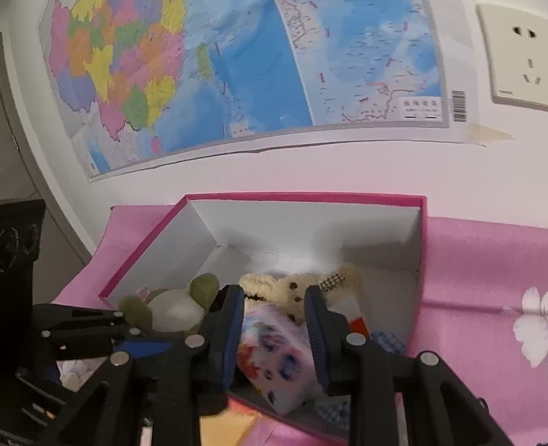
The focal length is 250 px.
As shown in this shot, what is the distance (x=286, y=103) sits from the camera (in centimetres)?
23.6

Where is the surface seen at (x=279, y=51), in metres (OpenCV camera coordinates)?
(0.005, -0.165, 0.201)

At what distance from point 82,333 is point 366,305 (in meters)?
0.235

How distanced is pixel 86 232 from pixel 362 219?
5.357 feet

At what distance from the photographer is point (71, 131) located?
54.3 centimetres

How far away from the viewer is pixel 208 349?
7.4 centimetres

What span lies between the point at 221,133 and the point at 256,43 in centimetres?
12.6

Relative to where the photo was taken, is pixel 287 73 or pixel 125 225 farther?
pixel 125 225

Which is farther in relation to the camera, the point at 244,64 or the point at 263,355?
the point at 244,64

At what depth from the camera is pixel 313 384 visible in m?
0.136

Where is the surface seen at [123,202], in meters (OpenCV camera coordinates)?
(-0.412, -0.058, 0.602)

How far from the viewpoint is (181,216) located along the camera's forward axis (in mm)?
317

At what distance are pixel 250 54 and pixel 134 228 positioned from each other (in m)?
0.457

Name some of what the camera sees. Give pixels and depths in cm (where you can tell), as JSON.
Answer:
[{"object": "pink flowered cloth", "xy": [507, 260]}, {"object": "flowered tissue pack", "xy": [272, 360], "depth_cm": 15.1}]

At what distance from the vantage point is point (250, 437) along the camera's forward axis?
0.408ft

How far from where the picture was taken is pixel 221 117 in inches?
11.16

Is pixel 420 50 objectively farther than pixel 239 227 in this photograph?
No

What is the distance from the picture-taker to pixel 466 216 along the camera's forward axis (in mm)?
205
